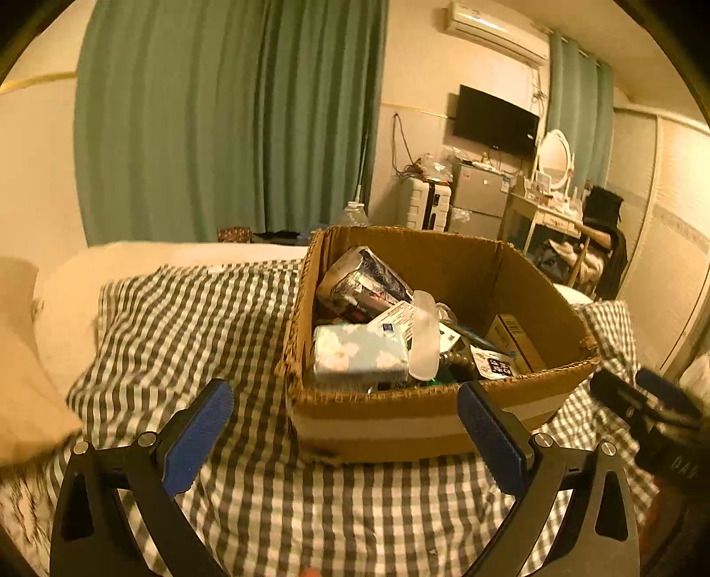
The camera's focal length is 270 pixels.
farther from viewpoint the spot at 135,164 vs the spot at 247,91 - The spot at 247,91.
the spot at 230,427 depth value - 0.253m.
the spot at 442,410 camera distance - 0.155m.
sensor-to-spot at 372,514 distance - 0.193m.
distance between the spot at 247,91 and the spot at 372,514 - 2.192m.
